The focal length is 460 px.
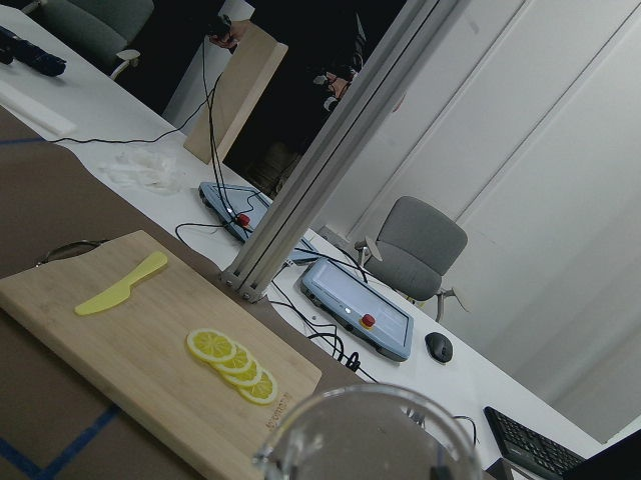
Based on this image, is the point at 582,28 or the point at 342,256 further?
the point at 582,28

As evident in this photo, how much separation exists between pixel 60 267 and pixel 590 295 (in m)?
2.614

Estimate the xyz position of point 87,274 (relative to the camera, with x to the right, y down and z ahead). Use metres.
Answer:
(-0.267, 0.041, 0.528)

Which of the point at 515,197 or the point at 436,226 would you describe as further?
the point at 515,197

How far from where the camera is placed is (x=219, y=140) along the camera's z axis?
1317 mm

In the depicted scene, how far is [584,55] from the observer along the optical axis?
7.135 ft

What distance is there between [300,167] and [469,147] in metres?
1.975

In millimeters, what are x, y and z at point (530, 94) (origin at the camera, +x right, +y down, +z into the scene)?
(1021, -707, 2266)

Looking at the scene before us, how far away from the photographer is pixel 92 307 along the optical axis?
49.0cm

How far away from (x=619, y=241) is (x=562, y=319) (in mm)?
504

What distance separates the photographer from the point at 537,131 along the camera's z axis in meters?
2.300

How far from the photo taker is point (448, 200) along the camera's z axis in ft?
8.193

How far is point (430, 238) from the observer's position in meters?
2.195

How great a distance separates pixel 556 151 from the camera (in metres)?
2.311

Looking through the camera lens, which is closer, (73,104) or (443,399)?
(443,399)

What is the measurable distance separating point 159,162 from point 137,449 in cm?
79.0

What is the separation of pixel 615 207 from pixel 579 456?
5.217ft

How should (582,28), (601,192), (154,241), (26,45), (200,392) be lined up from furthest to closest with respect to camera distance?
1. (601,192)
2. (582,28)
3. (26,45)
4. (154,241)
5. (200,392)

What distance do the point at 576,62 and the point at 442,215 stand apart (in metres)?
0.969

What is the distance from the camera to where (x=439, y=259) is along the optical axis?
2246 mm

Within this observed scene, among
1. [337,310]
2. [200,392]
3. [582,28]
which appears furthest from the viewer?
[582,28]

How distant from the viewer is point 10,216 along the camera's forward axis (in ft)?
1.831

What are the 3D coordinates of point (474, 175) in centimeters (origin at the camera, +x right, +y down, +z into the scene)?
(79.9, -33.1, 242.9)
